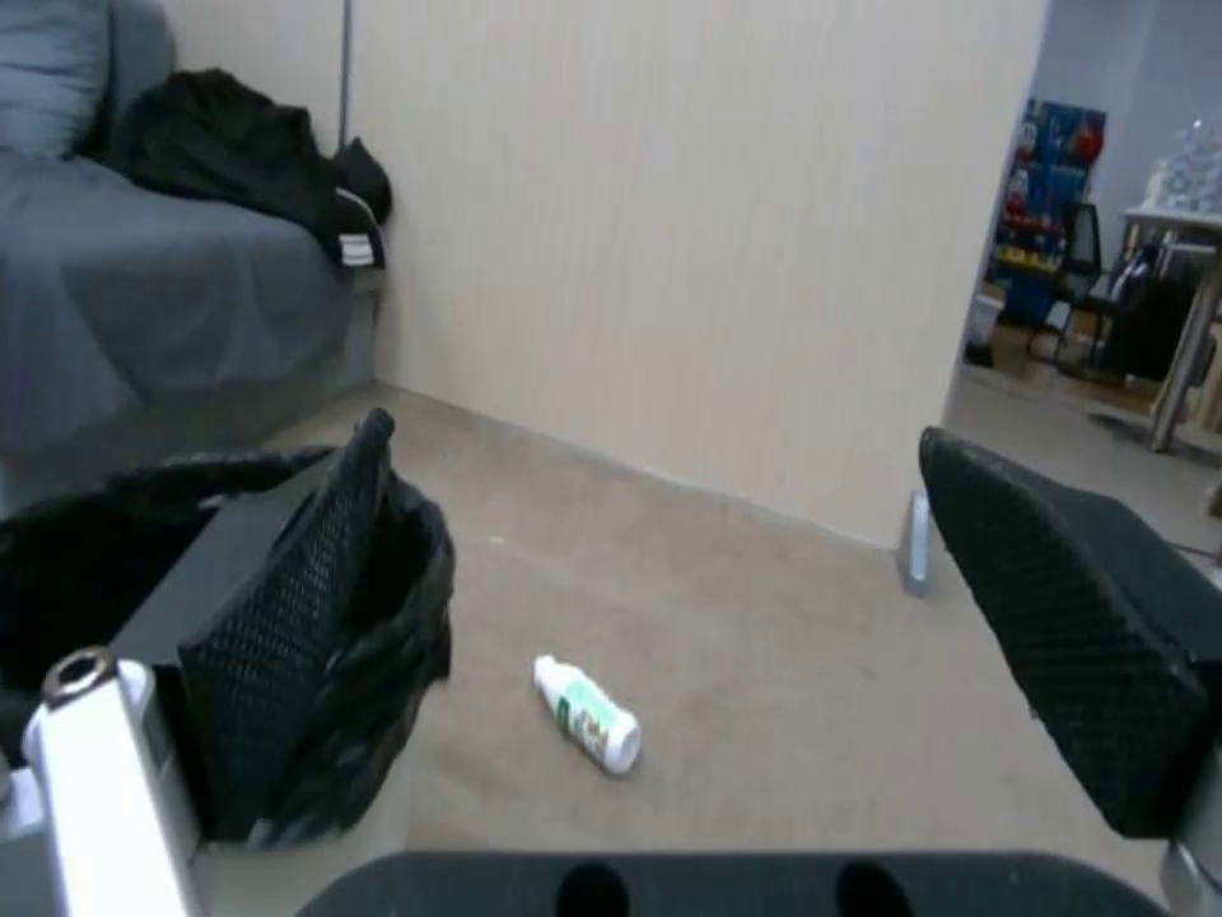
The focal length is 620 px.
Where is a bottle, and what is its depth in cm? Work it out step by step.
Position in the image: (587, 715)
Edges: (533, 663), (637, 759)
Apparent span = √((637 - 533)² + (759 - 663)²) = 142 px
Real span ≈ 14.3 cm
Distance = focal length × real span / apparent span = 620 × 14.3 / 142 = 62.4 cm
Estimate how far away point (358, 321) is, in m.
1.329
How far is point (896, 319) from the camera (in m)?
1.159
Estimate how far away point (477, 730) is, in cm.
66.2
